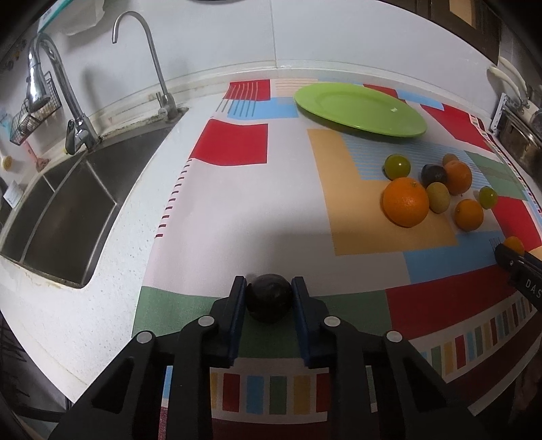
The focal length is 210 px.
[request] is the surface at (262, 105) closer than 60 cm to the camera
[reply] yes
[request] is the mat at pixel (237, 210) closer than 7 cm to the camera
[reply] no
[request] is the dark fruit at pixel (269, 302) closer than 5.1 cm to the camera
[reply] no
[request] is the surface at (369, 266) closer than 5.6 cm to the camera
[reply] no
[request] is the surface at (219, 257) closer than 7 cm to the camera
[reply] no
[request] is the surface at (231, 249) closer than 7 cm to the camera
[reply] no
